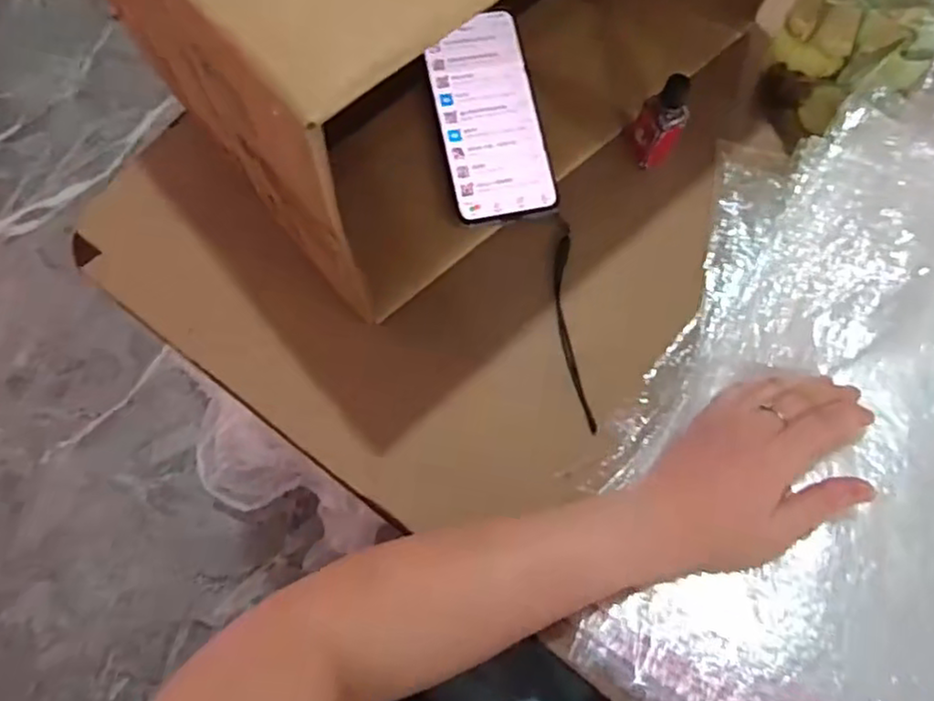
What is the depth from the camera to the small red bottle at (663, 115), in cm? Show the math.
Edge pixels: (688, 76), (637, 162)
Actual size across the view ≈ 7.1 cm
Size in pixels = √((688 − 637)² + (162 − 76)²) = 100 px
Focal length ≈ 690 px
Distance = focal length × actual size / size in pixels = 690 × 7.1 / 100 = 49.0 cm
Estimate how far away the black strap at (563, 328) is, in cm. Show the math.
Edge pixels: (559, 217), (589, 433)
Actual size across the view ≈ 15.2 cm
Size in pixels = √((589 − 559)² + (433 − 217)²) = 218 px
Distance = focal length × actual size / size in pixels = 690 × 15.2 / 218 = 48.1 cm
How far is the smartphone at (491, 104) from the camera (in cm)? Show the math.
Edge pixels: (464, 23), (513, 220)
Actual size across the view ≈ 14.6 cm
Size in pixels = √((513 − 464)² + (220 − 23)²) = 203 px
Distance = focal length × actual size / size in pixels = 690 × 14.6 / 203 = 49.6 cm
